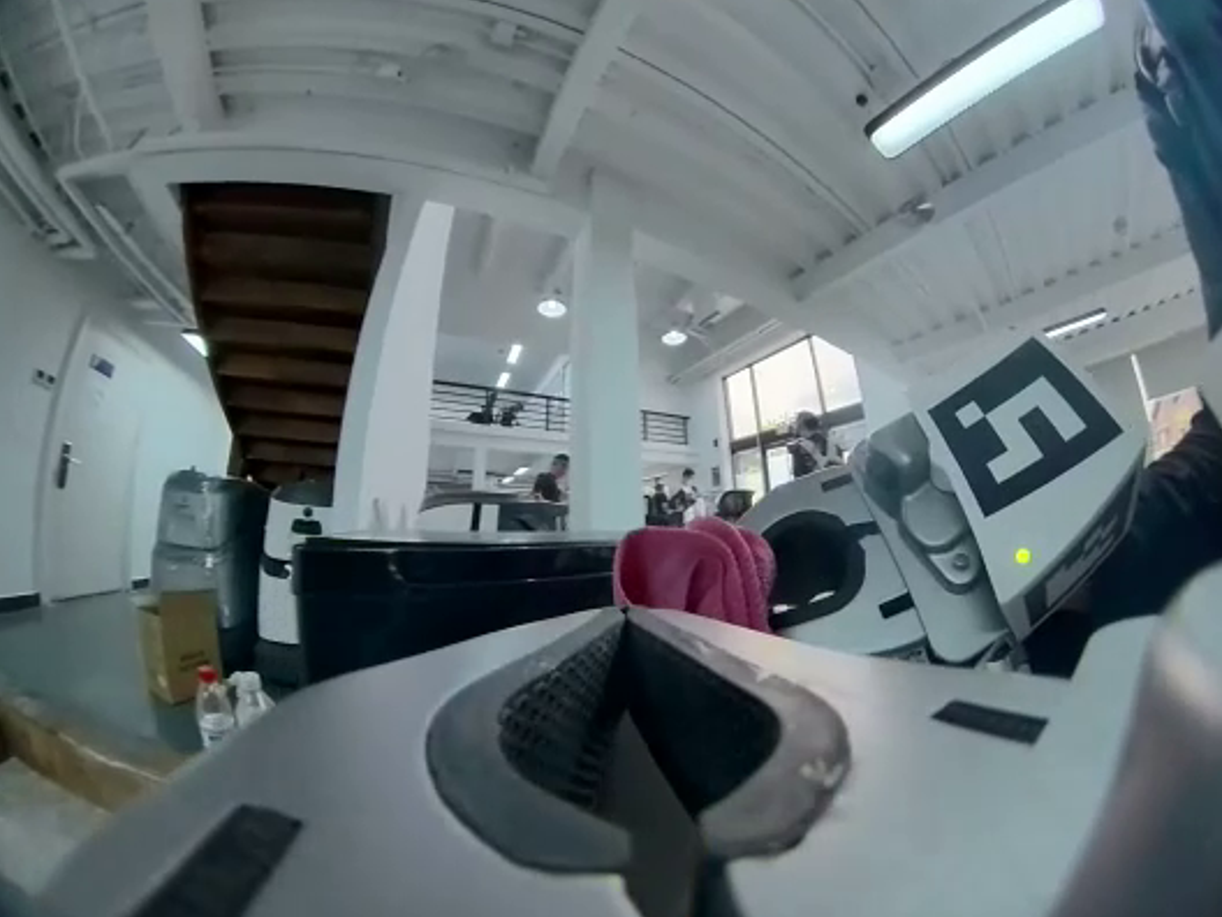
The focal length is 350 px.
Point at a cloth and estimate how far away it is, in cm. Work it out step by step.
Position in the image: (695, 568)
Opposite edges: (617, 551), (774, 581)
Size in the image = √((774 - 617)² + (581 - 551)²) = 160 px
Physical size ≈ 6.9 cm
Depth = focal length × physical size / size in the image = 350 × 6.9 / 160 = 15.1 cm
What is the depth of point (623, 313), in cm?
144.2
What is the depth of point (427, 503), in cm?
144.3
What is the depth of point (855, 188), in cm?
148.3
